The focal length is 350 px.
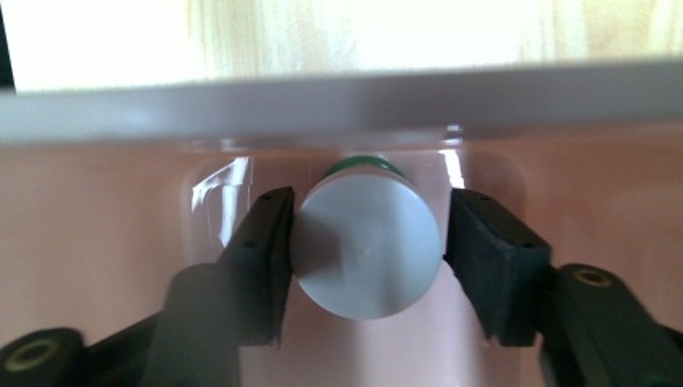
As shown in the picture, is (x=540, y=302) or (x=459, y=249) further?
(x=459, y=249)

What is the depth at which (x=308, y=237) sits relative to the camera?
0.087 meters

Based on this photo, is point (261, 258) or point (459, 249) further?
point (459, 249)

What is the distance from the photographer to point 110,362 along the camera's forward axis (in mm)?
61

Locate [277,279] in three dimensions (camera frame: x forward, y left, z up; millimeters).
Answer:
(79, 14, -19)

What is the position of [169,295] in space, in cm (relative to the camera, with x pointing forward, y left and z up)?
(6.3, 3.1, -1.8)

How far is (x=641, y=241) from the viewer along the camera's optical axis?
13.9 cm

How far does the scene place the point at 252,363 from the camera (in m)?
0.159

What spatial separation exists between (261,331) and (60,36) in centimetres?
15.5

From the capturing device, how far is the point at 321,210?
0.279 ft

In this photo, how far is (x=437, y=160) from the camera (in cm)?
13.9

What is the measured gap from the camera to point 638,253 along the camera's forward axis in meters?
0.139

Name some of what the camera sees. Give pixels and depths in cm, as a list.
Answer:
- grey-capped bottle [366, 245]: 8.6 cm

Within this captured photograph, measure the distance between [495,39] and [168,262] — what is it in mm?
165

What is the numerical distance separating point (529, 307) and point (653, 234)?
0.354 feet

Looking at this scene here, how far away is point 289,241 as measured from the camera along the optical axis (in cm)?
9.0

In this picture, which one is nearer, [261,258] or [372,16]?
[261,258]
